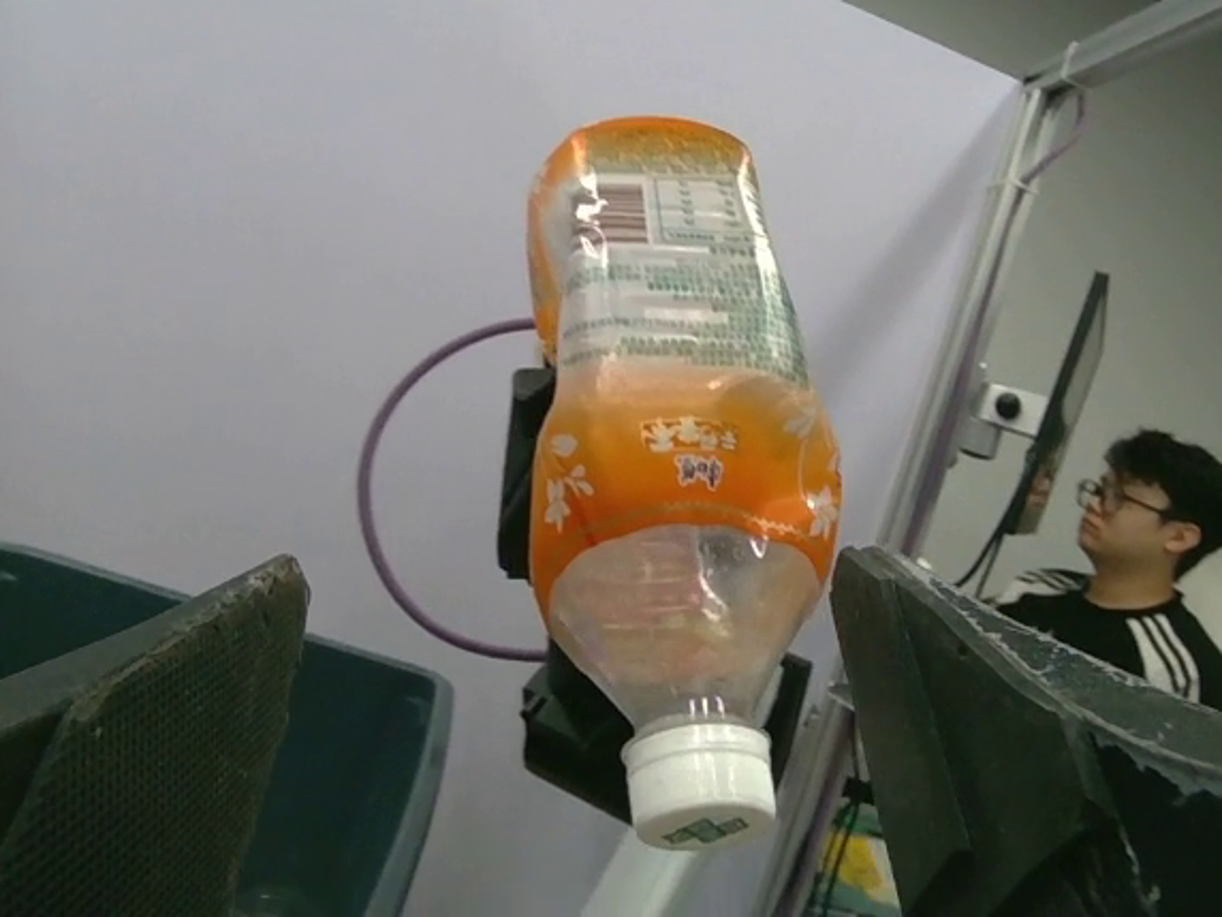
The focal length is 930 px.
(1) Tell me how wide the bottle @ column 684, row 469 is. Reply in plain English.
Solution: A gripper closing on the bottle @ column 684, row 469 needs an opening of about 6.7 centimetres.
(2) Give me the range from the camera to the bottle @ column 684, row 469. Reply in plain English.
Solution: Relative to the camera, the bottle @ column 684, row 469 sits at a depth of 19.5 centimetres.
